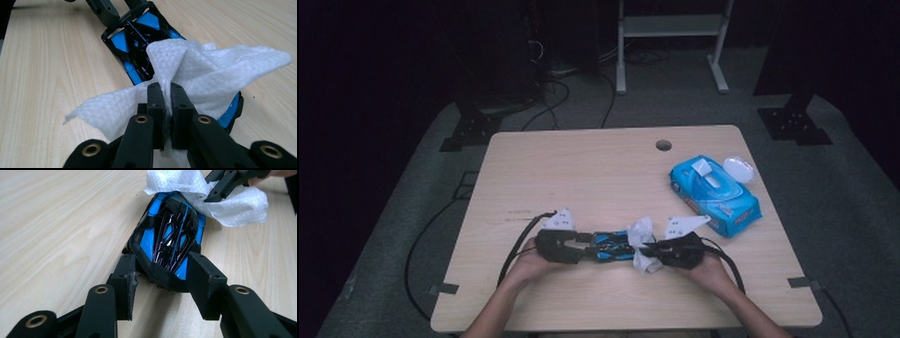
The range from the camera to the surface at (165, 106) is 8.9 cm.
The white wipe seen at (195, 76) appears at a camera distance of 10.0 cm.
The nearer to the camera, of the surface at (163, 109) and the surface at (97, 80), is the surface at (163, 109).
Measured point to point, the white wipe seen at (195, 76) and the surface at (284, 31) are 18.7 cm apart.
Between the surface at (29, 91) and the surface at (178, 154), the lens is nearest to the surface at (178, 154).
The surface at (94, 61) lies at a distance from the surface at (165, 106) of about 12.8 cm.
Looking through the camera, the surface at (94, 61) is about 18.4 cm away.
